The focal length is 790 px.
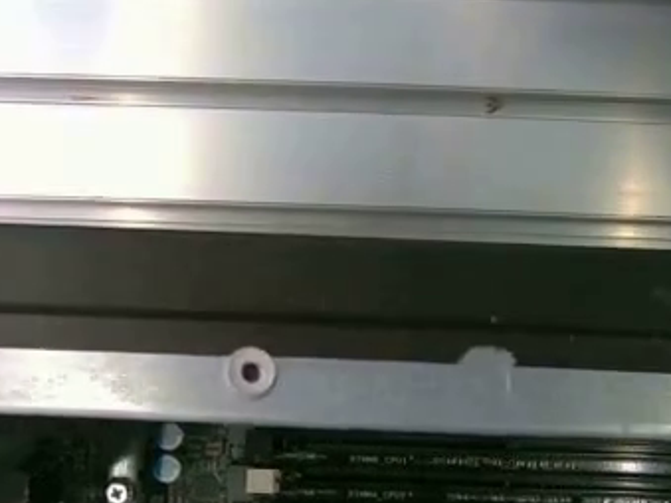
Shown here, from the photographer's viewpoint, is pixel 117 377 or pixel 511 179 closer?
pixel 117 377

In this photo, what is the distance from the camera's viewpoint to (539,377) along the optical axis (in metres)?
0.076

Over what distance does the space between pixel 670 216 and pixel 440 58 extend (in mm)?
90

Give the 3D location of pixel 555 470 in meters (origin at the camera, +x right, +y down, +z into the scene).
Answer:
(0.062, 0.062, 0.219)

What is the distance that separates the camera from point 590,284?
0.251 feet

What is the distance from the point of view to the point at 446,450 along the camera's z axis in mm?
218

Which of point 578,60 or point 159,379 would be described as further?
point 578,60

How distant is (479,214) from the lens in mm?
258

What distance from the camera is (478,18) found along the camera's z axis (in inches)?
10.41

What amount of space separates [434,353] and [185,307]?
2.5cm

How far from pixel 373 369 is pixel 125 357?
24 millimetres

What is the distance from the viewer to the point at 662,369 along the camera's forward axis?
3.02 inches

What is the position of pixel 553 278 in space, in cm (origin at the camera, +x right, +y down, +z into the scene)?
(2.1, 0.3, 7.6)

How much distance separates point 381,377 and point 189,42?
0.207m

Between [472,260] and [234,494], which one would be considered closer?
[472,260]

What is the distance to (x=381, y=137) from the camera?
0.855 ft

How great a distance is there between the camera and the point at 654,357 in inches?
3.02

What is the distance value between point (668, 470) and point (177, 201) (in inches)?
6.59

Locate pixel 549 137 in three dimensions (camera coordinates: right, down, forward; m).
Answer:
(0.070, -0.037, 0.263)

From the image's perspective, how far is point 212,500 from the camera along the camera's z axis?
0.217 m

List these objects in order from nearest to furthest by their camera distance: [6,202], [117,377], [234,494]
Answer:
1. [117,377]
2. [234,494]
3. [6,202]

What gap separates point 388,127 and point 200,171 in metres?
0.063

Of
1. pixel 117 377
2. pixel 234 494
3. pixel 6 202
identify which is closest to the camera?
pixel 117 377
